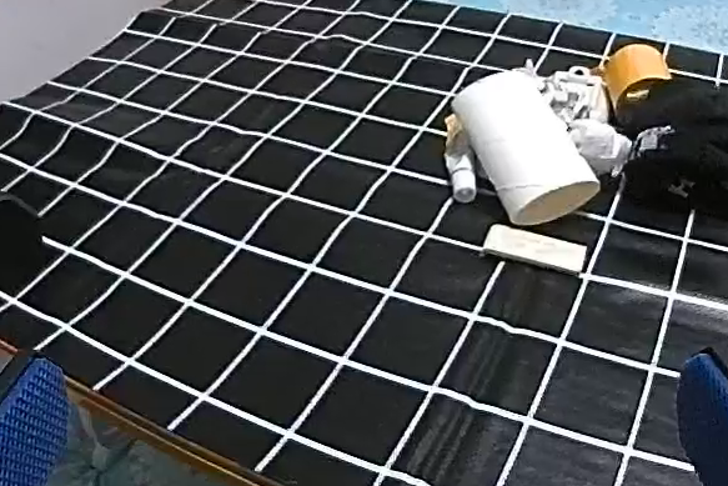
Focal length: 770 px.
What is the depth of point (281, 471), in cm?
31.3
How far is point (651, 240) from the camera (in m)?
0.432
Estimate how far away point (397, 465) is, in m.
0.317
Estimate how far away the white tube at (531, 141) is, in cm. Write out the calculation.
True size: about 5.5 cm
Endpoints: (483, 169), (562, 125)
Size in pixels = sqrt((562 - 483)^2 + (169 - 125)^2) = 90 px
Distance = focal length * true size / size in pixels = 770 * 5.5 / 90 = 47.1 cm
